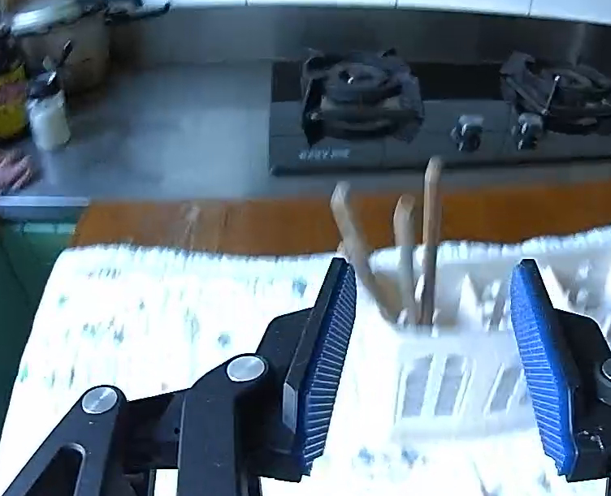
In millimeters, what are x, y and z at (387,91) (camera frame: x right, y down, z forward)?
(138, -269, 823)

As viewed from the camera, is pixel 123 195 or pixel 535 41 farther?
pixel 535 41

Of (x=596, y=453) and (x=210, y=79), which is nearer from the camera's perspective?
(x=596, y=453)

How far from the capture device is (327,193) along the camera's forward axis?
0.661m

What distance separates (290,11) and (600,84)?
67.3 centimetres

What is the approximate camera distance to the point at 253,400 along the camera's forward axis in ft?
0.269

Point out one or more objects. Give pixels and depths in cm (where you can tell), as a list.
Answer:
- pot [63,37]
- gas hob [461,110]
- patterned cloth [169,329]: 46.5 cm
- white slotted utensil caddy [470,354]: 28.6 cm

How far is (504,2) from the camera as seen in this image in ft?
3.241

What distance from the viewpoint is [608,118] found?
0.838 meters

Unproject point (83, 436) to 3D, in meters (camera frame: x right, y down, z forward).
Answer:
(-0.037, 0.031, 0.072)

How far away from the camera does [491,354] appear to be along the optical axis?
11.24 inches

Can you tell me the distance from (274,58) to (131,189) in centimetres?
52.9

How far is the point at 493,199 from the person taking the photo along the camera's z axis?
0.621 meters

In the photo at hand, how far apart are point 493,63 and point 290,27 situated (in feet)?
1.578

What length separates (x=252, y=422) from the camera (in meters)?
0.080

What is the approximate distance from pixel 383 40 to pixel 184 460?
1.087m

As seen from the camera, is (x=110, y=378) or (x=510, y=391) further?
(x=110, y=378)

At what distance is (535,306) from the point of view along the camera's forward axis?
9.5 cm
